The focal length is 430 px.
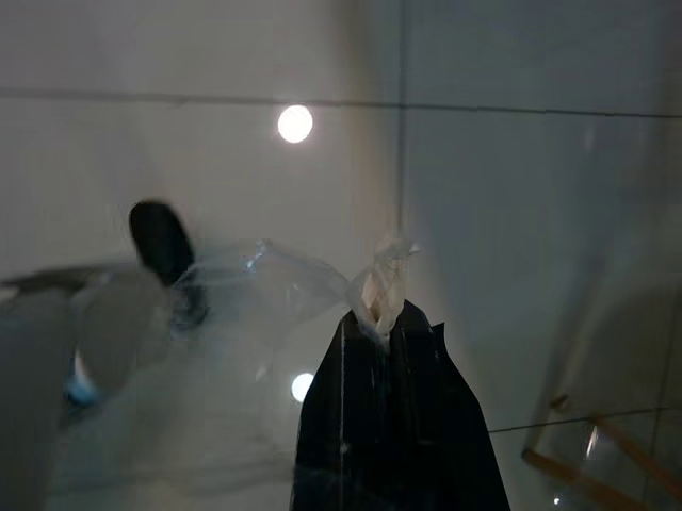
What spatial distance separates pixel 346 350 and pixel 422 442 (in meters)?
0.022

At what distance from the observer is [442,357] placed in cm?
8.0

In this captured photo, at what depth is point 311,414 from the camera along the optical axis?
7.3 centimetres

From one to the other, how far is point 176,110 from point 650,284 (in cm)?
92.4

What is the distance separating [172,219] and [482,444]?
56.2cm

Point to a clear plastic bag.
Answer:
(214, 373)

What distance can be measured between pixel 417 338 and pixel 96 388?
0.305 meters

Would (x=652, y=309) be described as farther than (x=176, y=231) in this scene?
Yes

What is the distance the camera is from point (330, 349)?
0.284ft

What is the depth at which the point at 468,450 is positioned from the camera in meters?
0.066

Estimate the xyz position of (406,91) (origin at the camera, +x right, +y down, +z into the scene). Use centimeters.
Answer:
(9.7, -23.9, 64.5)

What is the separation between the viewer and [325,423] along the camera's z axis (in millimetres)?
71

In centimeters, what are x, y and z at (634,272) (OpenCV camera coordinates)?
(58.1, 4.3, 85.2)

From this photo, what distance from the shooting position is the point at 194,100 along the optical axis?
600 millimetres

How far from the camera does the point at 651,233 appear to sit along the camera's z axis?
85.7 cm

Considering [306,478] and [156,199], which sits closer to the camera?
[306,478]

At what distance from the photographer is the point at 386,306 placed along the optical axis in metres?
0.092

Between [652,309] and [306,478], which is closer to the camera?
[306,478]
